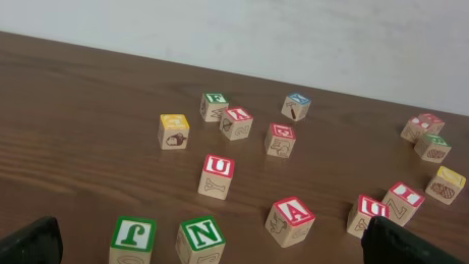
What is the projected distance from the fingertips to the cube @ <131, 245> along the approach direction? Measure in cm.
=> 10.4
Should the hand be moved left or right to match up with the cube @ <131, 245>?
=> left
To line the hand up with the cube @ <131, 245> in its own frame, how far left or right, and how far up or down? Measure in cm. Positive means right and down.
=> [-5.6, 11.6]
